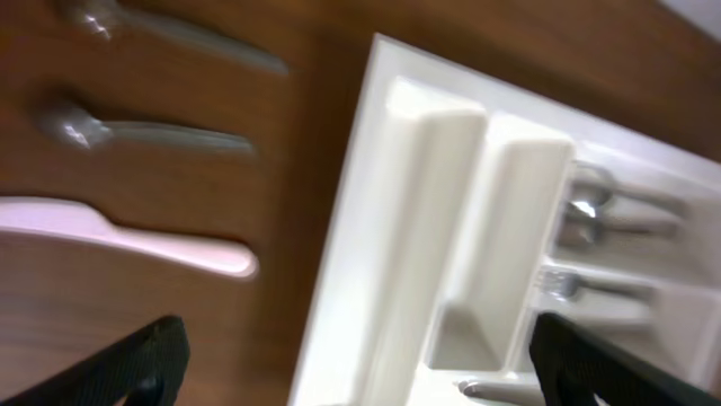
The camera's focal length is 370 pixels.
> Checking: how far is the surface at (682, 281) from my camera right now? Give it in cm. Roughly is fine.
35
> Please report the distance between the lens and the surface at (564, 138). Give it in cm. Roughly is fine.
28
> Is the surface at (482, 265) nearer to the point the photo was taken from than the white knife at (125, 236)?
no
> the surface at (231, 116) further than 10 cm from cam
yes
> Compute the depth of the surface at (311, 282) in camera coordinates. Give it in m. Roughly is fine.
0.28
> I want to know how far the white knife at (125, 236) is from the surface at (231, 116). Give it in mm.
106
